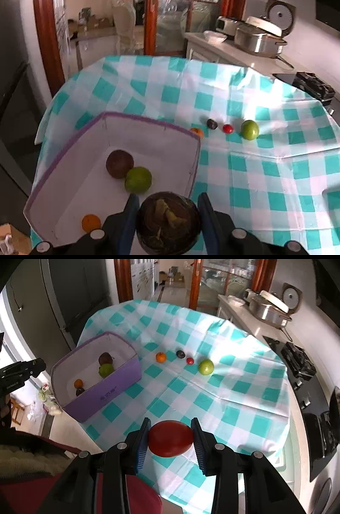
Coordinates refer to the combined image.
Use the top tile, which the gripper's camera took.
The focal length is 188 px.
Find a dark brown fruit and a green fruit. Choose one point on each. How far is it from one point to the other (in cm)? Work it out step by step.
Dark brown fruit: pixel (167, 232), depth ≈ 9.6 cm
Green fruit: pixel (138, 179), depth ≈ 37.9 cm
Offset across the image ≈ 6.3 cm
Depth offset = 37.9 - 9.6 = 28.3 cm
Distance = √(offset across the image² + depth offset²) = √(6.3² + 28.3²) = 29.0 cm
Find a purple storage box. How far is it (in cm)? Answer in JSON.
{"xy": [112, 118], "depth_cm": 43.1}
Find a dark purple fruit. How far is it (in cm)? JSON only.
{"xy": [119, 163], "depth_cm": 40.0}
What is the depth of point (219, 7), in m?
1.237
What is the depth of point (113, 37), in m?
3.661
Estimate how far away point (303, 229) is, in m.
0.363
